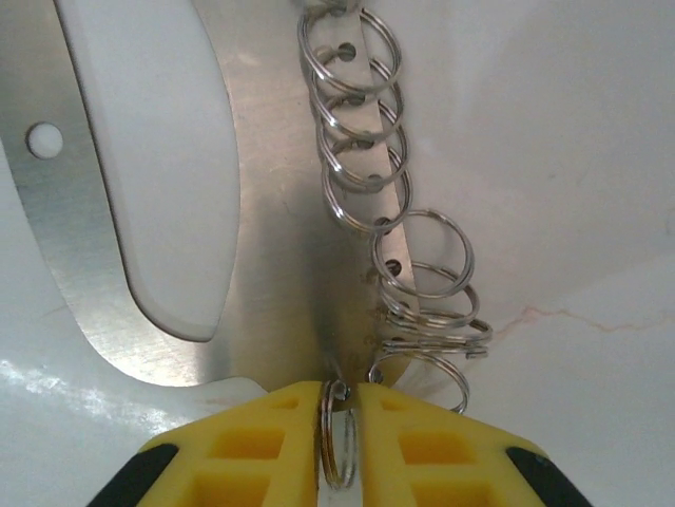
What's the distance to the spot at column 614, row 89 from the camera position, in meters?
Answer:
~0.105 meters.
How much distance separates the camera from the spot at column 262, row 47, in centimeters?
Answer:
~9.7 centimeters.
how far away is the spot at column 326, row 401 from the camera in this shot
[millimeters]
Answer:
~93 millimeters.
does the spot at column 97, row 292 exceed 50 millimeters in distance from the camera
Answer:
Yes.
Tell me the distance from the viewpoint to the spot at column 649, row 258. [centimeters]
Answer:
~10.9 centimeters.
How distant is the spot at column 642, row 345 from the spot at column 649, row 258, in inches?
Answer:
~0.9 inches.
